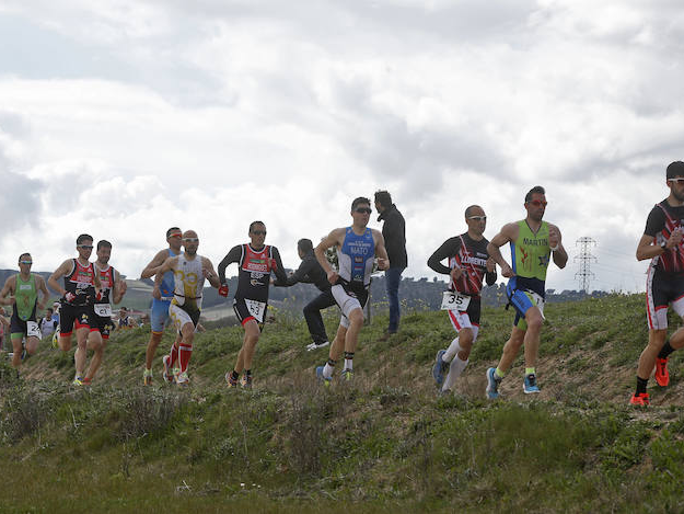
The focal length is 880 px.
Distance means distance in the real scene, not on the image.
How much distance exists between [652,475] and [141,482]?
5.22 metres

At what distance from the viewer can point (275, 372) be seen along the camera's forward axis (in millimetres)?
17510

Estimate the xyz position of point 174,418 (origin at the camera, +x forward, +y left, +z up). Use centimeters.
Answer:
(1098, 210, -201)

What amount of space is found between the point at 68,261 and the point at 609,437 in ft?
32.0

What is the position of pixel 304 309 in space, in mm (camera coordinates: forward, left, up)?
(16708, 709, -1003)

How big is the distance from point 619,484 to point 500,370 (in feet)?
11.5

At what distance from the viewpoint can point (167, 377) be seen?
14.9 meters

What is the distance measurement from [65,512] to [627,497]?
4.85 m

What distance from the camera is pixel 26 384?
1437 cm

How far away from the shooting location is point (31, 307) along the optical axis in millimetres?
15789

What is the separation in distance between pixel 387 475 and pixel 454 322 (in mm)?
3095

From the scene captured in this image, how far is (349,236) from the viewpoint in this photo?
38.2 ft

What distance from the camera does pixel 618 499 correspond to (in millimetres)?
6416

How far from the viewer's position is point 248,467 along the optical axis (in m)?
9.35

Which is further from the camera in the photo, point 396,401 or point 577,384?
point 577,384

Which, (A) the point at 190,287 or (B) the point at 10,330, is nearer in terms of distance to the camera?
(A) the point at 190,287

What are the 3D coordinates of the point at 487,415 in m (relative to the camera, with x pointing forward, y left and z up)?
(8.31, -1.38, -1.51)

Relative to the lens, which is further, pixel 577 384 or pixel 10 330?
pixel 10 330

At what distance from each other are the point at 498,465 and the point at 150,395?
5.35 meters

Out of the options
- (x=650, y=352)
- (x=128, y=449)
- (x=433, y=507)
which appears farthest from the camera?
(x=128, y=449)

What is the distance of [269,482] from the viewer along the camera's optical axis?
355 inches

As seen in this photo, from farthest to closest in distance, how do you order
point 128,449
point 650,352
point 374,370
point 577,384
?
point 374,370, point 577,384, point 128,449, point 650,352

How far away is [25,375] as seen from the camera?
25.3 metres
